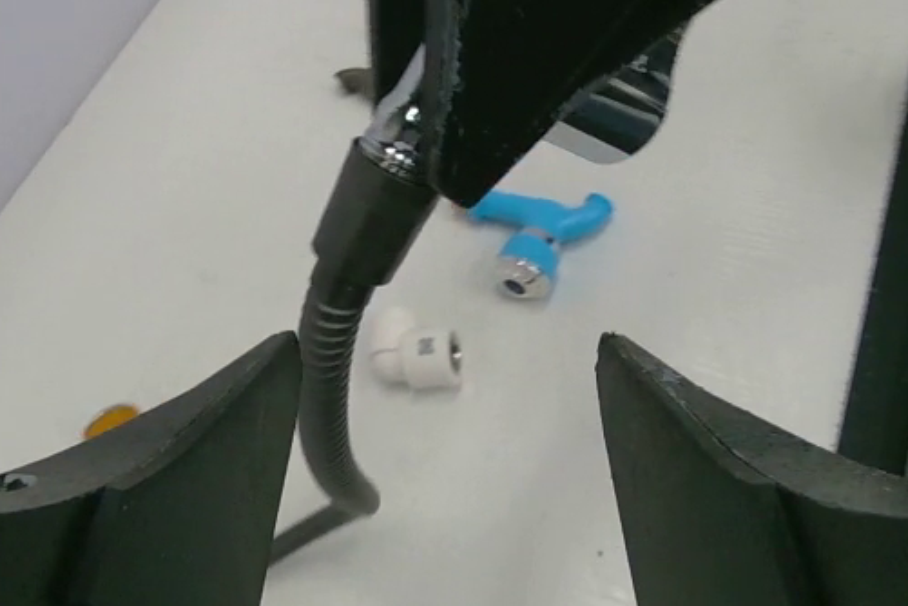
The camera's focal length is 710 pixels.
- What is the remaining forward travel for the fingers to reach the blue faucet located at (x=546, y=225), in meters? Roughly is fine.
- around 0.23 m
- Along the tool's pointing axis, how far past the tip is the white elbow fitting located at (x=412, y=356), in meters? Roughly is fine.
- around 0.15 m
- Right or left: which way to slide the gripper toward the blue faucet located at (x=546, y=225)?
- right
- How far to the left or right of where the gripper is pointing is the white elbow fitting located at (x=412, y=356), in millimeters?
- 25 mm left
